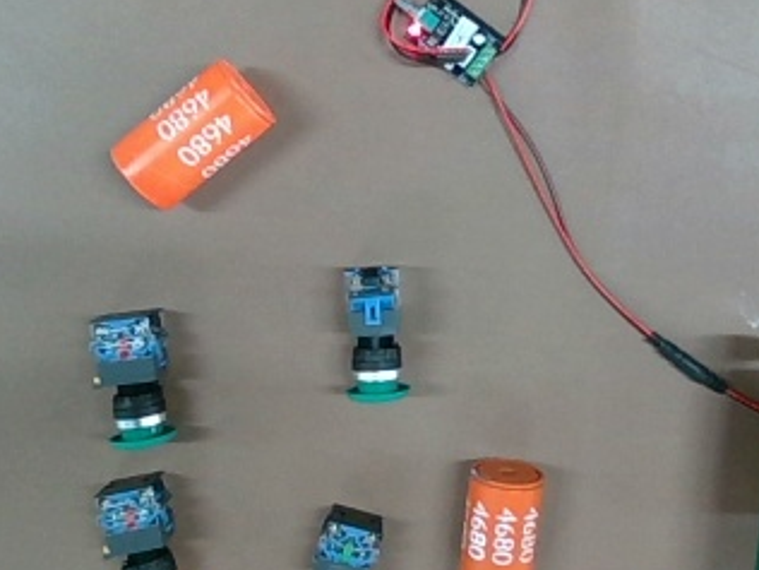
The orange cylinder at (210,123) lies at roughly 50.3cm from the camera.
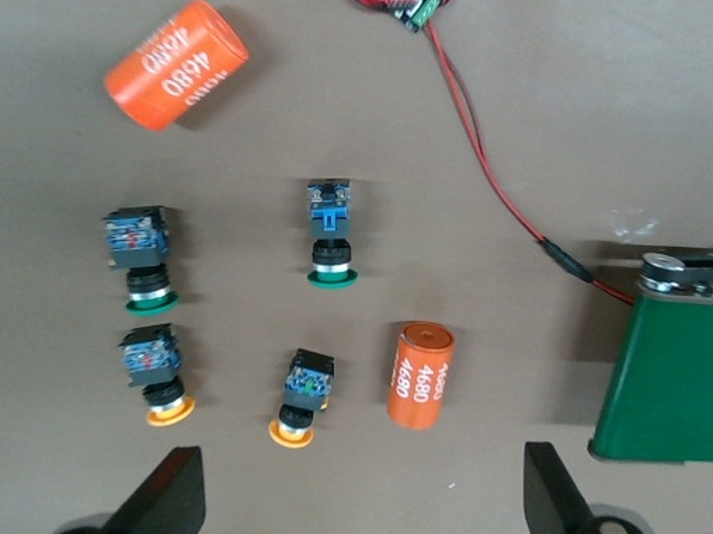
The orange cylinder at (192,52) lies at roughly 33.3cm from the camera.
